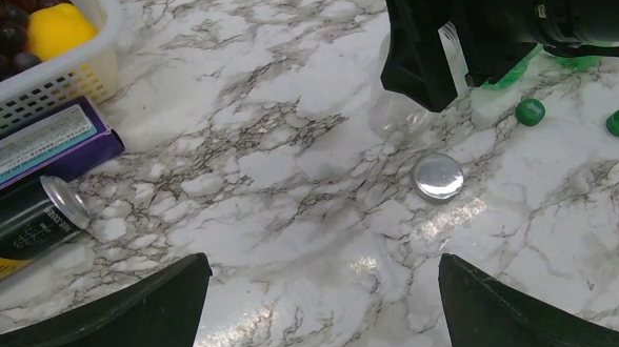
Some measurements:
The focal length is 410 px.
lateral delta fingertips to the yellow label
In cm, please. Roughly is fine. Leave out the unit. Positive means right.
-26
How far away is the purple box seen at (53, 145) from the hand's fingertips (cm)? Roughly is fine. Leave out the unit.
33
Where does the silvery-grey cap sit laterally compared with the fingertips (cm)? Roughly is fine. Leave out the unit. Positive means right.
11
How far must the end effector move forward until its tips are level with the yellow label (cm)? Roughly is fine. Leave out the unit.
10
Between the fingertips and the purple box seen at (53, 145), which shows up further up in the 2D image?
the purple box seen at (53, 145)
